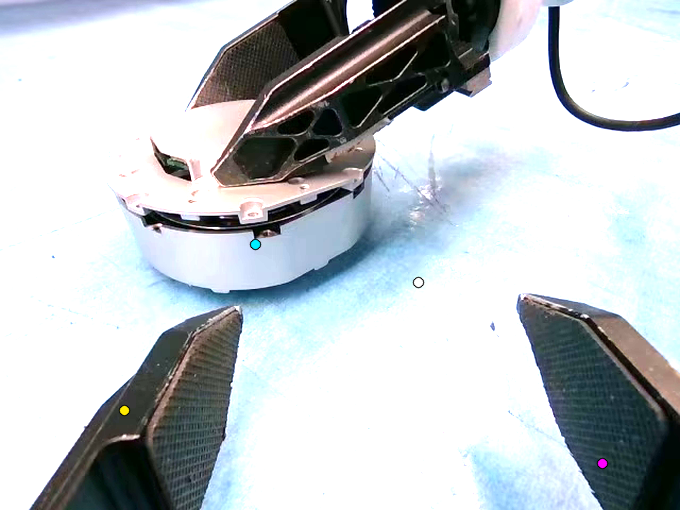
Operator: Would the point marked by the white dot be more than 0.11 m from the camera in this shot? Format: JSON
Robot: {"estimate": true}
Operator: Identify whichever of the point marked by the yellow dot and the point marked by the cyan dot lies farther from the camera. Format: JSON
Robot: {"estimate": "point marked by the cyan dot"}
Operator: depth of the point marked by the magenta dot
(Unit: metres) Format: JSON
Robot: {"estimate_m": 0.072}
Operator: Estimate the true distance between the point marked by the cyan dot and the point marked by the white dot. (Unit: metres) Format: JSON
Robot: {"estimate_m": 0.061}
